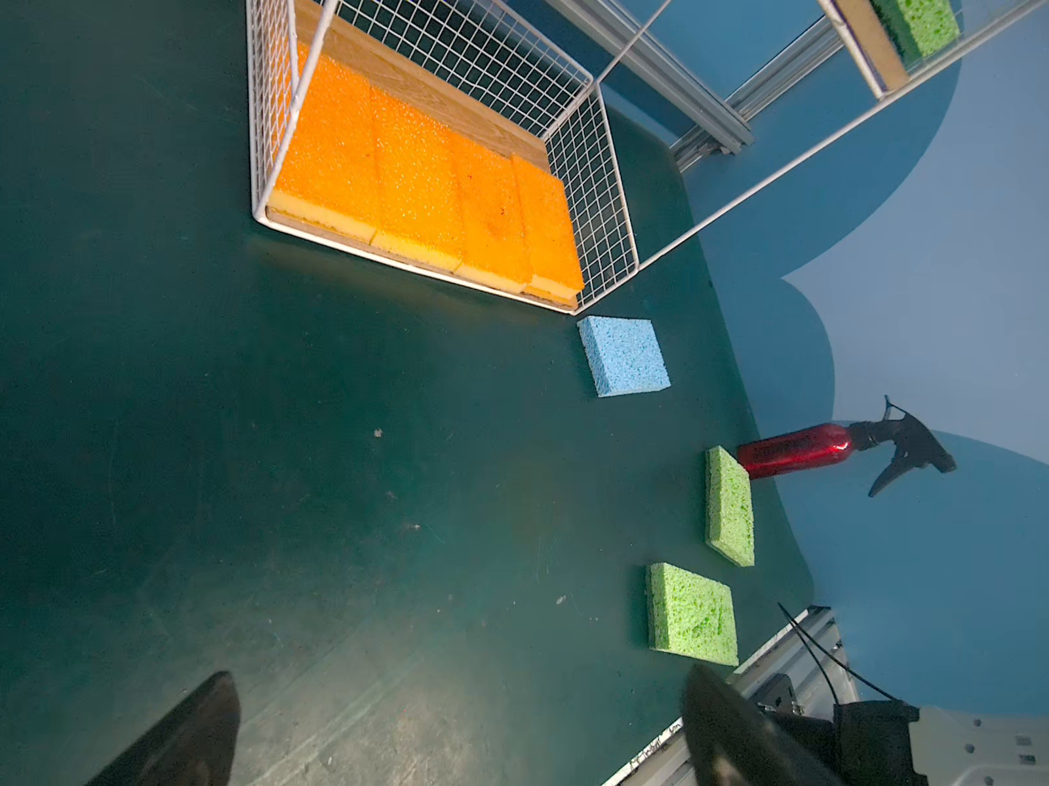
The vertical direction in the picture that takes the blue sponge at column 620, row 342 to the green sponge at column 690, row 601 is down.
Which way the green sponge at column 690, row 601 moves to reach the orange sponge at column 419, row 219, left or right in the image: left.
Toward the orange sponge at column 419, row 219, the blue sponge at column 620, row 342 needs a camera-frame move of 19.9 cm to the left, 4.9 cm up and 15.6 cm back.
